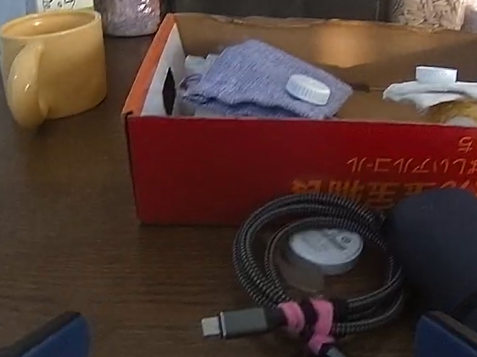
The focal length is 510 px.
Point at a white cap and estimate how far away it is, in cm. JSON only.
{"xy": [304, 86], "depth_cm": 33.0}
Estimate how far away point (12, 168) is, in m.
0.345
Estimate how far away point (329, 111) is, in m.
0.329
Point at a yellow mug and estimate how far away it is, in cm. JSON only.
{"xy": [52, 53], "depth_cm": 37.9}
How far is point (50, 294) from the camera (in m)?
0.243
